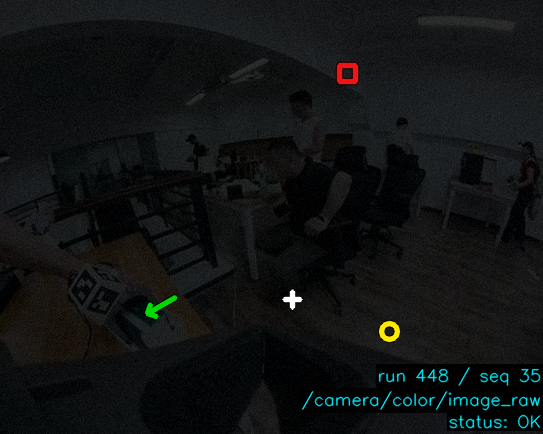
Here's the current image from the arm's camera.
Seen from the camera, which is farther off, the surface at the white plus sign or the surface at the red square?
The surface at the red square.
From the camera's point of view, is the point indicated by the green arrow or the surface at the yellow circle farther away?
The surface at the yellow circle.
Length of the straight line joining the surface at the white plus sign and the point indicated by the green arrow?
1.29 meters.
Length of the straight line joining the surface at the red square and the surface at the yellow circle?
3.54 meters.
